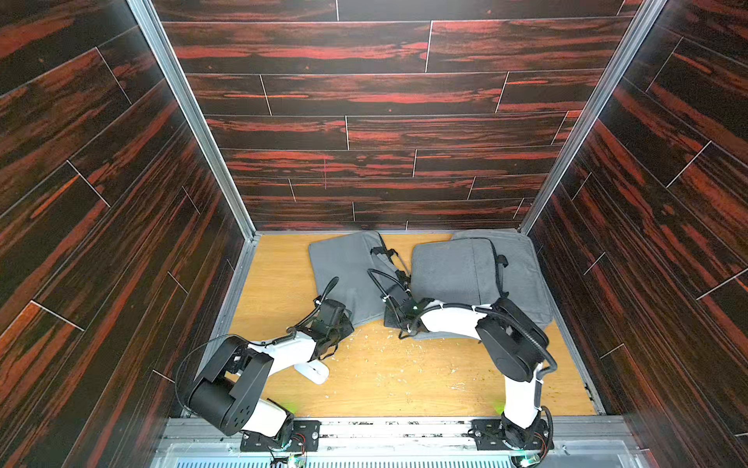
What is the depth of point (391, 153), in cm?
96.0
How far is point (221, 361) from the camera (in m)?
0.47
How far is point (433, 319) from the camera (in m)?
0.65
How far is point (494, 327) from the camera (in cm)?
50.7
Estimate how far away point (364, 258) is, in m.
1.09
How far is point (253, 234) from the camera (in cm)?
123.6
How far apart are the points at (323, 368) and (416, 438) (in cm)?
31.7
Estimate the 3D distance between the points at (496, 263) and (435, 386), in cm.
44.5
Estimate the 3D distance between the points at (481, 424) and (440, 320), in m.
0.36
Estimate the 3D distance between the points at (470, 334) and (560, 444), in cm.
46.5
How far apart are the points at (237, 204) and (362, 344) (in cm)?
71.5
